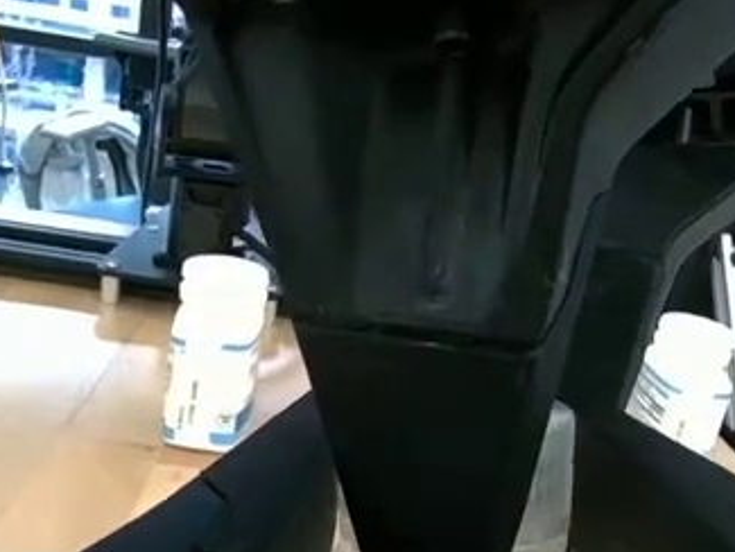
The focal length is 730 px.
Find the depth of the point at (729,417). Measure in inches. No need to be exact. About 19 inches from the camera.
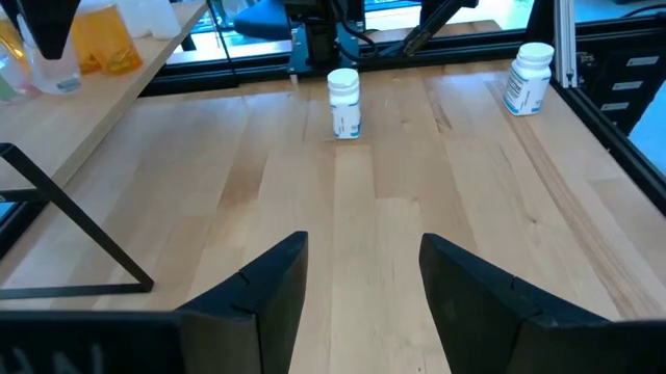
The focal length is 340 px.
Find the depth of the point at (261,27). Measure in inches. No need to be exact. About 80 inches from the camera.
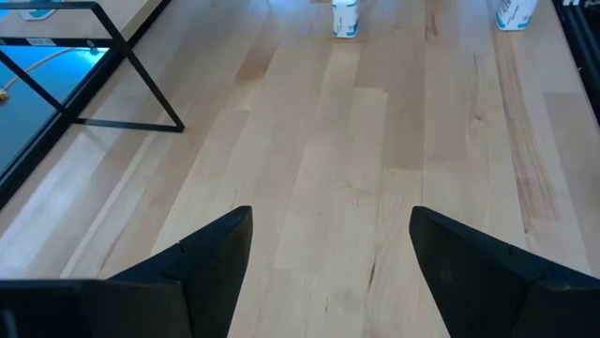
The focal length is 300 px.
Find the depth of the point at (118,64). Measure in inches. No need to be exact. About 22 inches from the camera.
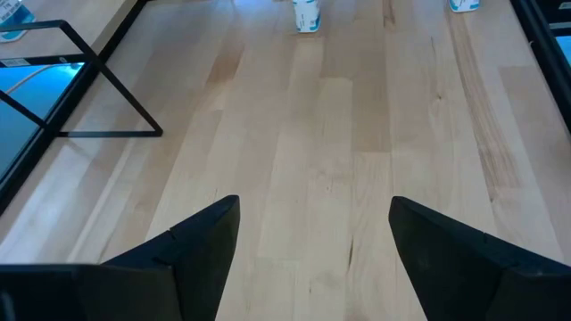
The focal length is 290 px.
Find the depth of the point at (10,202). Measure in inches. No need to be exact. About 16 inches from the camera.
